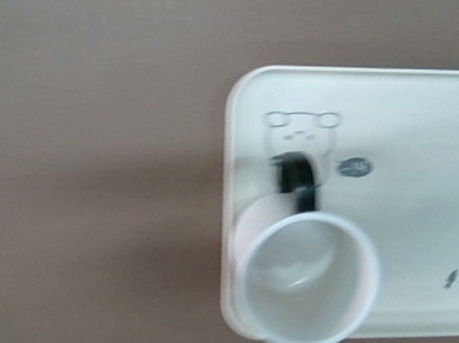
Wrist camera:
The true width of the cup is 3.9in.
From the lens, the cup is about 17.7in away.
